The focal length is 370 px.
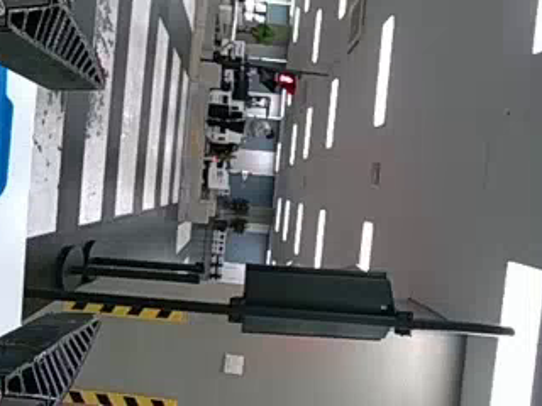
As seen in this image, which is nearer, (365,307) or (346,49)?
(365,307)

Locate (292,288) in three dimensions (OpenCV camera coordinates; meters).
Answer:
(0.095, 0.401, 1.733)

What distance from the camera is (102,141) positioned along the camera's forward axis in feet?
8.835

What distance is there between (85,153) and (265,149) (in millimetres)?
9633

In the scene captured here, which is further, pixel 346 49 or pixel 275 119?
pixel 275 119

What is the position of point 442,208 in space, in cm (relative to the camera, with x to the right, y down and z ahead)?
(130.8, 4.5, 291.8)

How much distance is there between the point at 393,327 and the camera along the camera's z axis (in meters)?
1.679

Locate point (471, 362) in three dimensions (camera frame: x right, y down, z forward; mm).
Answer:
(1263, 1015, 2422)

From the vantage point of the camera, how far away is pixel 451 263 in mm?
2764

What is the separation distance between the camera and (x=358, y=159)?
4985mm

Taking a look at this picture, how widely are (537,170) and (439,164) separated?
3.159 ft

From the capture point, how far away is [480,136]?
8.403 ft

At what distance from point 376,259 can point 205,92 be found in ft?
15.351

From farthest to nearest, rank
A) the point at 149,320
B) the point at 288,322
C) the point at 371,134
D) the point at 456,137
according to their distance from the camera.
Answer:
the point at 371,134, the point at 456,137, the point at 149,320, the point at 288,322

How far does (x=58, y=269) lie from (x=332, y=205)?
4542mm

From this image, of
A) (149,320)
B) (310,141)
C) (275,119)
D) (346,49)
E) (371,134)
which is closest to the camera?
(149,320)

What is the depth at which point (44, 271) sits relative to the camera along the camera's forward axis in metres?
2.001

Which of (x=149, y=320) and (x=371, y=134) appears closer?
(x=149, y=320)

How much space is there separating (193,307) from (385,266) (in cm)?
273.4

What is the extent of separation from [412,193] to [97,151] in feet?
8.840

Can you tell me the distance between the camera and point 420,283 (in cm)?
315.7

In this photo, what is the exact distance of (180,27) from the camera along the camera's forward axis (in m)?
5.278

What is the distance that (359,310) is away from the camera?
1719 millimetres
